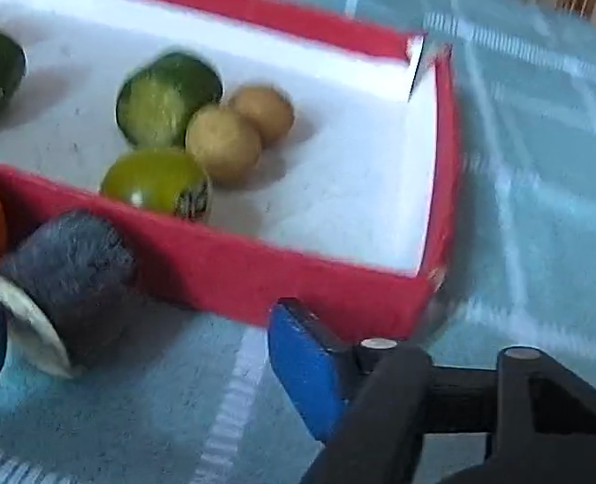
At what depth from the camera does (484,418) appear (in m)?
0.092

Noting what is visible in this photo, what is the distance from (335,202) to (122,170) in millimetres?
87

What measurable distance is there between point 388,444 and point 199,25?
28.3 cm

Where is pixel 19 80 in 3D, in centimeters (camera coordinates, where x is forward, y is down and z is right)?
(23.4, -6.2, -10.7)

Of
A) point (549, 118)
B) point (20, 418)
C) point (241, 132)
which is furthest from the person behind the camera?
point (549, 118)

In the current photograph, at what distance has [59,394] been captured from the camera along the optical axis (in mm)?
153

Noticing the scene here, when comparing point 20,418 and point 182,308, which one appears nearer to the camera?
point 20,418

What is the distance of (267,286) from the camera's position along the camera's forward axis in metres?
0.174

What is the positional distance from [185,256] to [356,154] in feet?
0.405

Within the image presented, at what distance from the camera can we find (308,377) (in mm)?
112

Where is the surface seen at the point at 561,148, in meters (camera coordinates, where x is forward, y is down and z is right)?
(0.341, -0.046, 0.147)

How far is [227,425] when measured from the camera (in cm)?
16.0

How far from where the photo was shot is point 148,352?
6.78 inches

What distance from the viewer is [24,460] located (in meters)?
0.136

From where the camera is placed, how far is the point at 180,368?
17.0cm

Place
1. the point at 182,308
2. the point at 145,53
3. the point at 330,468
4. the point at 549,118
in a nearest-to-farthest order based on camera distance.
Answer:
the point at 330,468
the point at 182,308
the point at 145,53
the point at 549,118

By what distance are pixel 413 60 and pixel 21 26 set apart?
7.86 inches

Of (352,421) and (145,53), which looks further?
(145,53)

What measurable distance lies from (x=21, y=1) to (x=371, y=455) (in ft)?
1.087

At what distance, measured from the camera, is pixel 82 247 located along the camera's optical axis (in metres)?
0.142

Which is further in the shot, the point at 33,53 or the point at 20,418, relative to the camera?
the point at 33,53

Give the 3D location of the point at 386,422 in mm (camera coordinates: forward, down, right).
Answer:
(79, 22, 12)

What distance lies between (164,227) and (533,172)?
0.690 feet
